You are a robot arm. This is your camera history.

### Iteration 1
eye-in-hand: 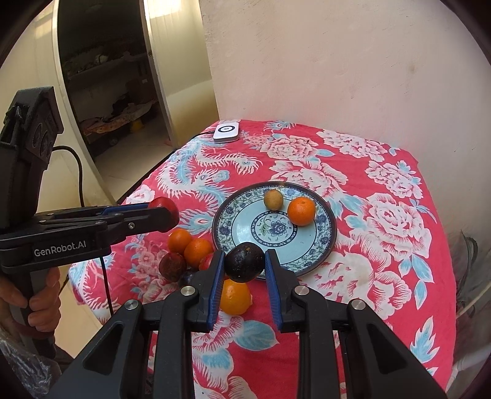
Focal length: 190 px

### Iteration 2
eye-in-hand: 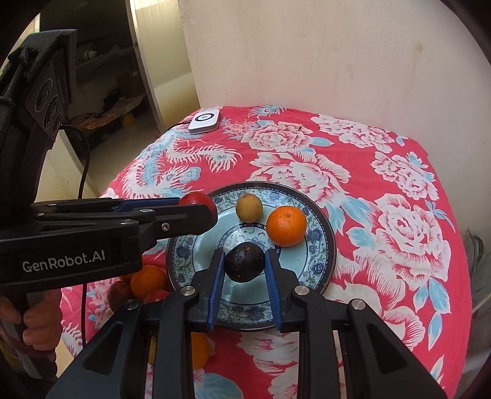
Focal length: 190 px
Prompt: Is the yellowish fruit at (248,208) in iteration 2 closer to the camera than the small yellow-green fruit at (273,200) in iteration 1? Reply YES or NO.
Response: YES

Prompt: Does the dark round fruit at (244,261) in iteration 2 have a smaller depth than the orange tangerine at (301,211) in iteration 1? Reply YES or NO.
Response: YES

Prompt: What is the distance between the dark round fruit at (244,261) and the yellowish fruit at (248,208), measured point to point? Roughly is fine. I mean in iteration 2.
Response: approximately 7 centimeters

